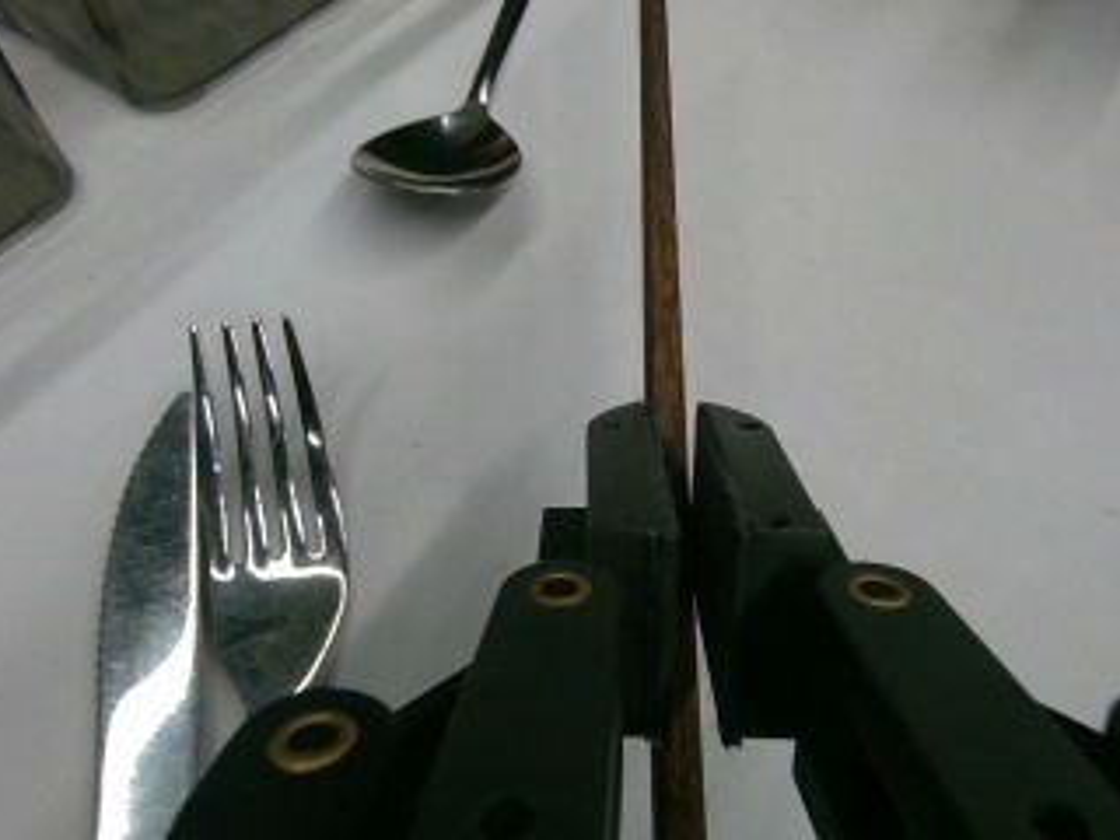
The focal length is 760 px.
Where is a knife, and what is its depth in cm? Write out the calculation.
Position in the image: (148, 596)
Opposite edges: (103, 615), (197, 616)
Size in the image = √((197 - 103)² + (616 - 615)²) = 94 px
Real size ≈ 1.4 cm
Distance = focal length · real size / size in the image = 760 · 1.4 / 94 = 11.3 cm
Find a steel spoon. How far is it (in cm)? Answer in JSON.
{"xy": [449, 155], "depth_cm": 17.5}
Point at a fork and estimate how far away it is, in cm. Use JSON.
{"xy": [278, 565], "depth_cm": 13.1}
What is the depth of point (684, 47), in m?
0.220
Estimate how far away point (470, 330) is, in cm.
16.3
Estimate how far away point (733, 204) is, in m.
0.192
